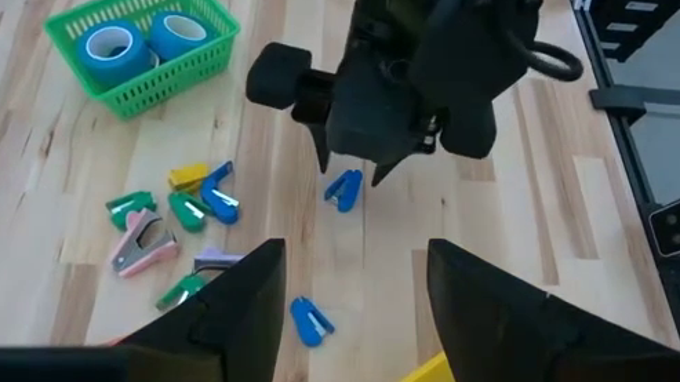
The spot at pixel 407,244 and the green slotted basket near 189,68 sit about 0.265 metres from each other.
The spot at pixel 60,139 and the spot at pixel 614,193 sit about 0.546 metres from each other.
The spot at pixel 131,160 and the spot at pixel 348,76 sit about 0.243 metres from each other.
